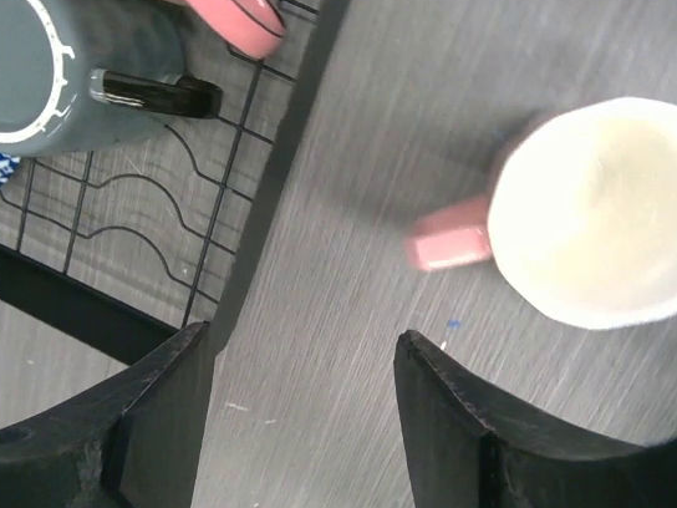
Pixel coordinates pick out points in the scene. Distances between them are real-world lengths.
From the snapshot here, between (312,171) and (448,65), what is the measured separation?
0.096m

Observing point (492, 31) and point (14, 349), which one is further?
point (14, 349)

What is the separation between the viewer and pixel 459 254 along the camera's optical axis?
0.219m

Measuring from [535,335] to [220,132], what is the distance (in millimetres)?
222

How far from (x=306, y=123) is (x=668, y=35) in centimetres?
18.9

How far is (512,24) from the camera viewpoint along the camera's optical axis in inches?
11.26

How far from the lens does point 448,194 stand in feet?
1.032

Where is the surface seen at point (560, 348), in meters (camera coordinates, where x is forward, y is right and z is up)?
(0.325, 0.132, -0.056)

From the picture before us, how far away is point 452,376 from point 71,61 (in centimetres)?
20.2

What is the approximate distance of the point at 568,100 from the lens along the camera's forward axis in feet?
0.952

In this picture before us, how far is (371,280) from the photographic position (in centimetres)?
33.7

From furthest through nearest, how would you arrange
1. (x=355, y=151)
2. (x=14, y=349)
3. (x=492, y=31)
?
(x=14, y=349)
(x=355, y=151)
(x=492, y=31)

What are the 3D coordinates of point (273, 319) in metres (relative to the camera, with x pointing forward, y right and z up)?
(0.357, -0.044, -0.044)

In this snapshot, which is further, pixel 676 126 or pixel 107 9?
pixel 107 9

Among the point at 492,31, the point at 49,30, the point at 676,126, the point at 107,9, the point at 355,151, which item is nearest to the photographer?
the point at 676,126

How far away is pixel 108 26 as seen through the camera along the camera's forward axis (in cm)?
23.6

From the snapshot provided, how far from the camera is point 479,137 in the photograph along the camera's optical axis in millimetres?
303

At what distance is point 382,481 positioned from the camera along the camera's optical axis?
14.67 inches

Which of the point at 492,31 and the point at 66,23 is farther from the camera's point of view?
the point at 492,31

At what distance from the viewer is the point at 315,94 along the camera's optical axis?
31.1 centimetres

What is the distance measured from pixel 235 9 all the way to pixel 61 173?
181mm

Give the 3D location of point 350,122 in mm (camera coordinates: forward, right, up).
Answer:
(314, 6, 75)

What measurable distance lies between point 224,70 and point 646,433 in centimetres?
33.3
